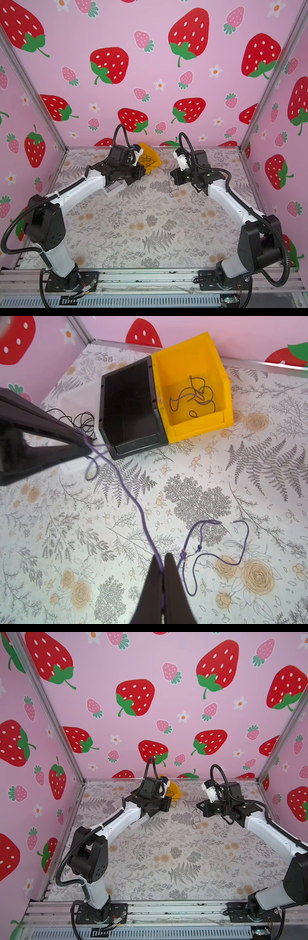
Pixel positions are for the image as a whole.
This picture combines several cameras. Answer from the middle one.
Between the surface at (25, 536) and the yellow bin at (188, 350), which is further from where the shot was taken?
the surface at (25, 536)
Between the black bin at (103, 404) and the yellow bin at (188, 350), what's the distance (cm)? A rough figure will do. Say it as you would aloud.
twenty centimetres
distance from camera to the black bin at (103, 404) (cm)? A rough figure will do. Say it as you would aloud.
thirty-six centimetres
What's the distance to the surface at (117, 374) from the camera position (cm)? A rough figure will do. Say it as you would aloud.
thirty-eight centimetres
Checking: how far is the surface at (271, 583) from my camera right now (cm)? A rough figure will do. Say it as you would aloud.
twenty-two centimetres
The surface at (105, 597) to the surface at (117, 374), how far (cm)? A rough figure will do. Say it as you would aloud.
forty-one centimetres
